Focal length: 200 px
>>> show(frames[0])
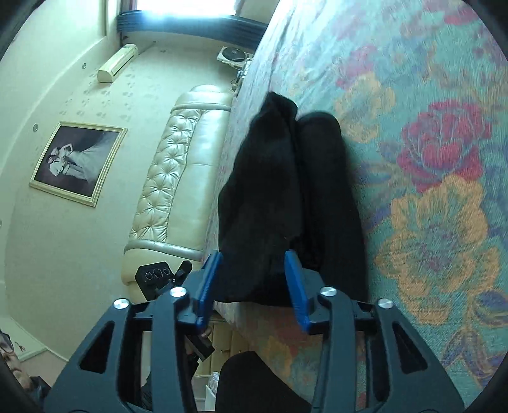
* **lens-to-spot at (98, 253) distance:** 1.249 m.
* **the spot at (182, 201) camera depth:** 1.323 m.
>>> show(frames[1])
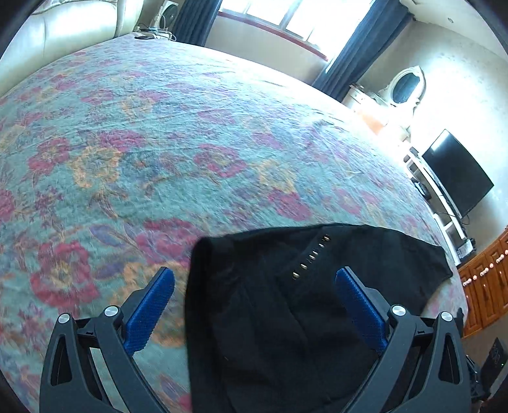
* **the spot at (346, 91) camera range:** 2.492 m.
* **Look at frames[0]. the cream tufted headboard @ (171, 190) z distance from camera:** 1.358 m.
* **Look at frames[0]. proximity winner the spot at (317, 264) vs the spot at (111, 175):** The spot at (317, 264).
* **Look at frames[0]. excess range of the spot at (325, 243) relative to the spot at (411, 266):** 0.057 m.
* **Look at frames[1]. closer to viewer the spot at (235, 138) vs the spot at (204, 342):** The spot at (204, 342).
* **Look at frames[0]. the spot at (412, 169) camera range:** 0.081 m.
